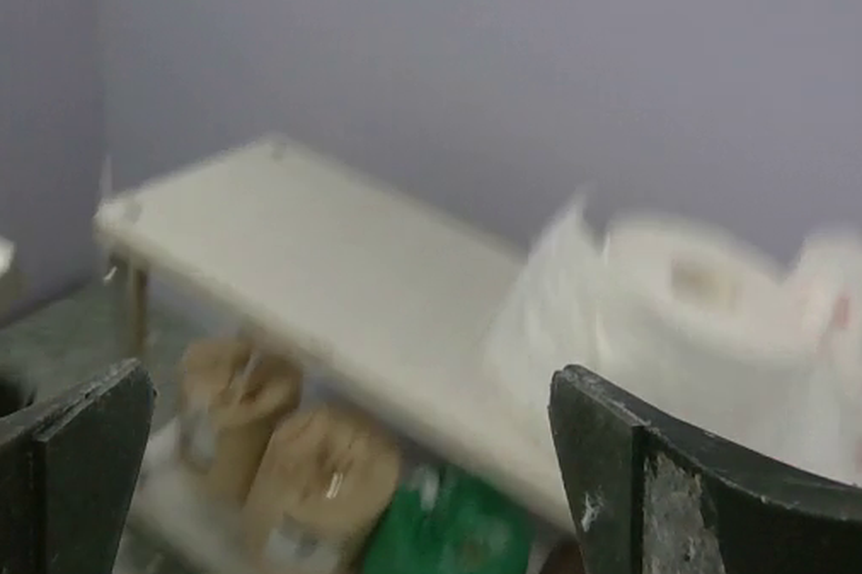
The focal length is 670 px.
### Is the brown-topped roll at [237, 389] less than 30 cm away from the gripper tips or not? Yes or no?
No.

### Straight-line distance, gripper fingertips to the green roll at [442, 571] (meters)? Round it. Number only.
0.36

